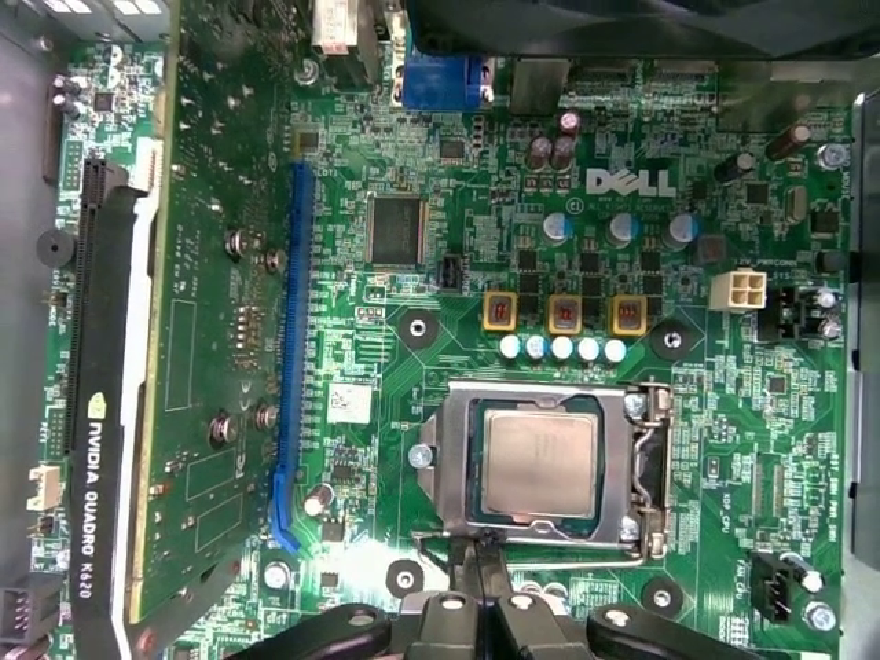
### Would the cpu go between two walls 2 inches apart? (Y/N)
Y.

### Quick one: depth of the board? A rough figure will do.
Roughly 7 inches.

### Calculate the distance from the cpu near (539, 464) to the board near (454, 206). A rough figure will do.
Estimated: 3 inches.

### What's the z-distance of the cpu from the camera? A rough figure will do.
About 6 inches.

